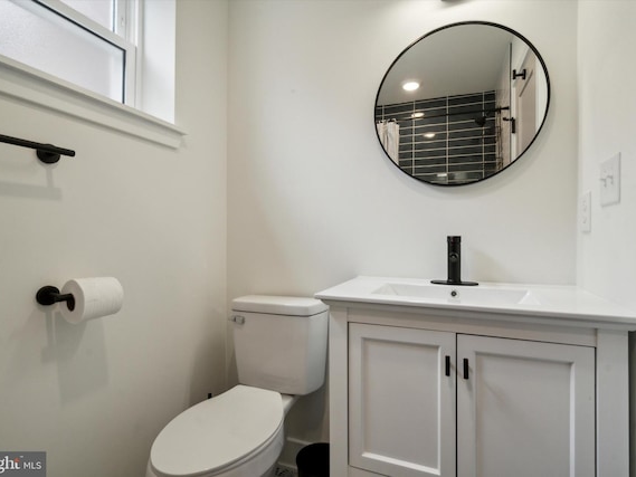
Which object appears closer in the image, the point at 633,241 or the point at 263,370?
the point at 633,241

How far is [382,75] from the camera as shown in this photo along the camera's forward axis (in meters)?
1.49

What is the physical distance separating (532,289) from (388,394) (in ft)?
2.08

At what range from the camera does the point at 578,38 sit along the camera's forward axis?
1.20m

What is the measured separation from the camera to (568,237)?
3.97 ft

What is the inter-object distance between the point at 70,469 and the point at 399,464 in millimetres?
1022

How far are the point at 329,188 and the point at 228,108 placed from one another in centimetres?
74

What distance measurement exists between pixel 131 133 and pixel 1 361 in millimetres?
811

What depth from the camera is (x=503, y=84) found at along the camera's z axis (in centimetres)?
130

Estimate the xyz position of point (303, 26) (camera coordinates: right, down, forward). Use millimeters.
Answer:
(-70, -1048, 1632)

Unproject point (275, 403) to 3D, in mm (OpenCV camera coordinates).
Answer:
(-158, 621, 1243)

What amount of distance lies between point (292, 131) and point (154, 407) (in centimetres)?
137

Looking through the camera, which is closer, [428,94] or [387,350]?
[387,350]

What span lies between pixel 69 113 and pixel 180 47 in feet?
2.16

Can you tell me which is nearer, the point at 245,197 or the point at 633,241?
the point at 633,241

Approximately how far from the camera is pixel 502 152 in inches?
50.9

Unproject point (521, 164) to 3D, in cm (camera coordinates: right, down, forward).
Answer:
(80, -29, 127)

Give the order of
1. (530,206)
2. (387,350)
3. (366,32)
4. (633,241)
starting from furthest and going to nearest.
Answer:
(366,32)
(530,206)
(387,350)
(633,241)

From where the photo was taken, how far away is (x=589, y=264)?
1.08 m

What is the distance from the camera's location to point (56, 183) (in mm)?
1034

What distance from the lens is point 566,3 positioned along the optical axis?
1.21 m

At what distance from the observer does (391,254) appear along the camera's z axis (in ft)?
4.78

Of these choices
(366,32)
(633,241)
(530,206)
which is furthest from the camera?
(366,32)
